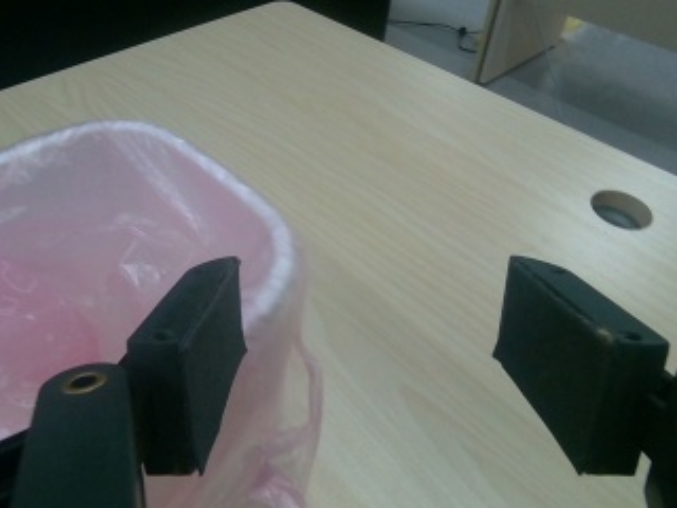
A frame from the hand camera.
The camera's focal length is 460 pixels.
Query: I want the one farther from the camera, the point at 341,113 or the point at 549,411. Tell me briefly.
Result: It would be the point at 341,113.
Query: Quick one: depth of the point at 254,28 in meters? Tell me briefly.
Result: About 0.600 metres.
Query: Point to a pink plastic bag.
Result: 17,263
